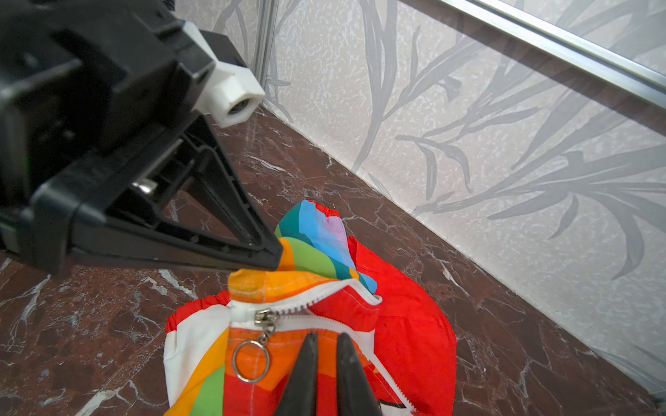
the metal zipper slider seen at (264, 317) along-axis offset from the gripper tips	1.0 in
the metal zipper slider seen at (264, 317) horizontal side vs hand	Left
